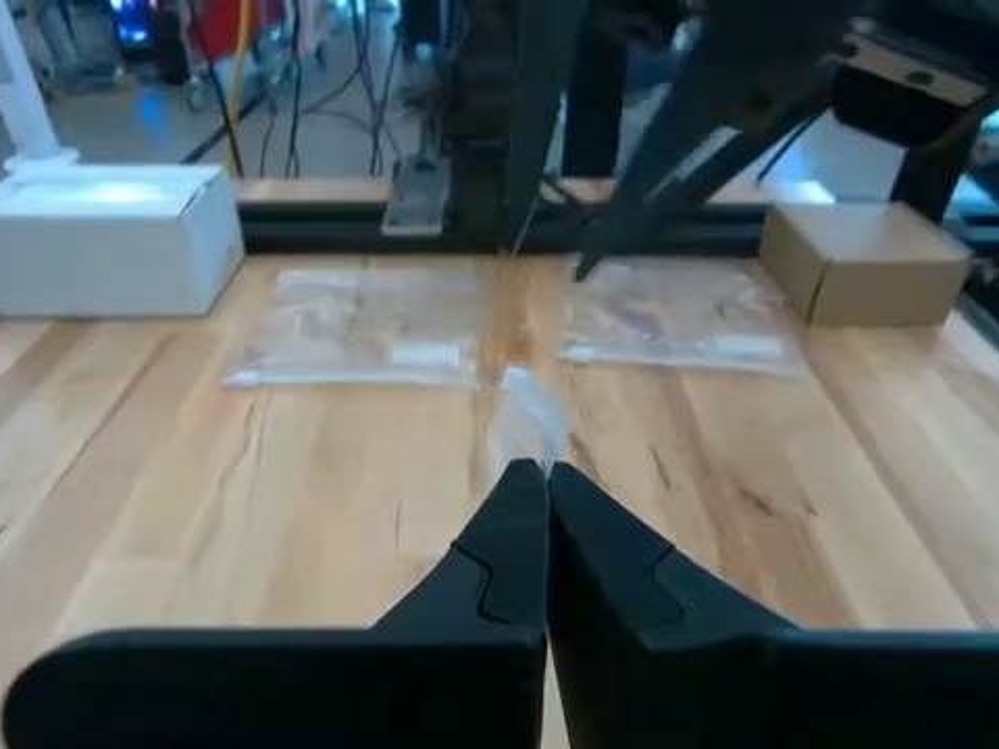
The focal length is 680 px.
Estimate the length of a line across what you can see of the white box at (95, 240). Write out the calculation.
Actual span ~ 11.4 cm
Edge pixels: (95, 167), (95, 317)
Span in pixels = 317 - 167 = 150 px
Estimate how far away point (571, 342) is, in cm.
46.4
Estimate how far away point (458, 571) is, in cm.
6.9
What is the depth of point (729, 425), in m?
0.396
